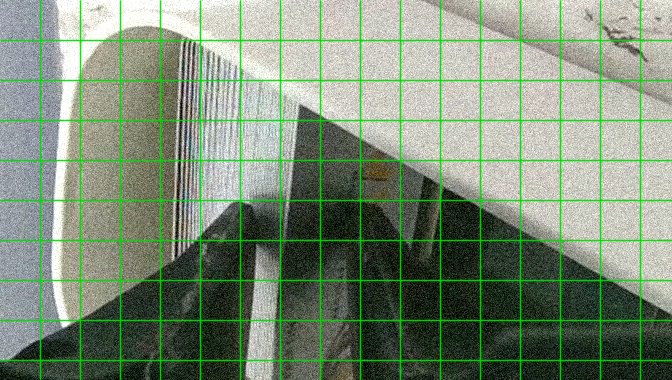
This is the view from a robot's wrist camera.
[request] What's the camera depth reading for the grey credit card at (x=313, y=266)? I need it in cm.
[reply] That's 14.6 cm.
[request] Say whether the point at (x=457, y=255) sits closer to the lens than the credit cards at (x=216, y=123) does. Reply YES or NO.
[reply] NO
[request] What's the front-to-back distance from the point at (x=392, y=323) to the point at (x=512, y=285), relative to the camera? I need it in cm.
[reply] 8.7 cm behind.
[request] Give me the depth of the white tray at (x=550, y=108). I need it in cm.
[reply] Maybe 12.8 cm.
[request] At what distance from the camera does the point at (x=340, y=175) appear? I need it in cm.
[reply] That's 13.9 cm.
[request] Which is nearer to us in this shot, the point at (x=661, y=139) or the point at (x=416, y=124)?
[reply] The point at (x=416, y=124) sits closer.
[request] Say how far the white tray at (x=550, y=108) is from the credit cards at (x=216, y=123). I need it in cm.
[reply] Close to 6.7 cm.
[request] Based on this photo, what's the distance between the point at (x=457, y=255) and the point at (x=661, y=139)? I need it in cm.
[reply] ~6.1 cm
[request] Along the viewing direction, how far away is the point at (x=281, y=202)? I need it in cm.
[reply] I'd say 13.6 cm.
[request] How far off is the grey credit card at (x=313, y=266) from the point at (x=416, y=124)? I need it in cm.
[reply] approx 4.9 cm
